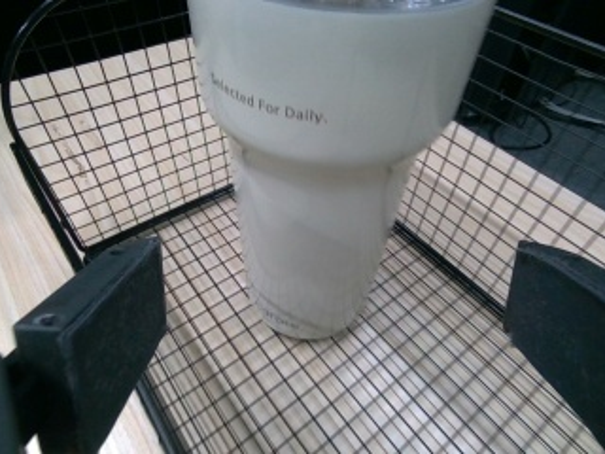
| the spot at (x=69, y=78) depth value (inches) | 18 |
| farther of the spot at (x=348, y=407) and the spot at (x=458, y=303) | spot at (x=458, y=303) |
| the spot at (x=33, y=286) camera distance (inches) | 11 |
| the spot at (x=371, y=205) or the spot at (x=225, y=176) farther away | spot at (x=225, y=176) |
